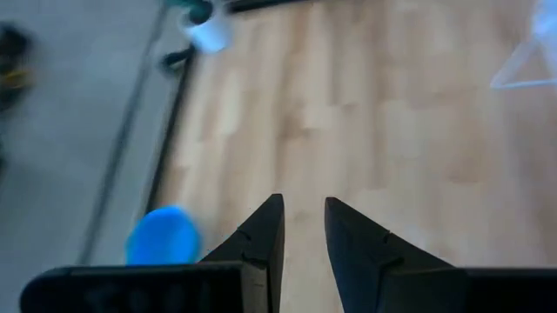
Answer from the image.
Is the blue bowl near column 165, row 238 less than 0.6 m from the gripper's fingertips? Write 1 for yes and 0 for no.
1

